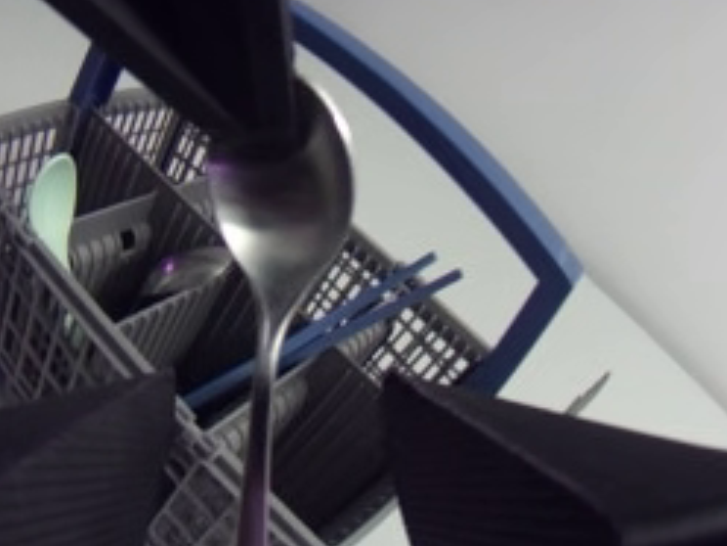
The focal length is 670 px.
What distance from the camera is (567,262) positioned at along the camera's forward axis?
199 millimetres

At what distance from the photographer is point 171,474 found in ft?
0.695

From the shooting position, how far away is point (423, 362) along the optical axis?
33.2 cm

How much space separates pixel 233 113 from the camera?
0.108 m

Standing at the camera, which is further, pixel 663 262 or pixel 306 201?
pixel 663 262

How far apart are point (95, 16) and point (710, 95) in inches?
26.19

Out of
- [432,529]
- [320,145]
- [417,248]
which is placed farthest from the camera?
[417,248]

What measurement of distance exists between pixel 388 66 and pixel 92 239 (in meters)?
0.143

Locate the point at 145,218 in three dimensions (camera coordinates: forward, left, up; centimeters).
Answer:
(28.5, 9.7, 2.3)

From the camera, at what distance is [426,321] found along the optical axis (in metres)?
0.316

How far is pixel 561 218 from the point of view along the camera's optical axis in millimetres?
730

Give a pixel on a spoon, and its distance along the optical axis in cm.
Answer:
[271,227], 12.2 cm

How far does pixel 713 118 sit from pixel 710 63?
0.186 feet

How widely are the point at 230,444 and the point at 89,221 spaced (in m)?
0.107

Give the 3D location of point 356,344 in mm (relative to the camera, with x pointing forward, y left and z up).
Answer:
(288, 3, -31)

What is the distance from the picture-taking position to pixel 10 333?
249mm

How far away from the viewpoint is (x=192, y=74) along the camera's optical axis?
0.102m

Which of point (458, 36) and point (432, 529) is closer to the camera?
point (432, 529)
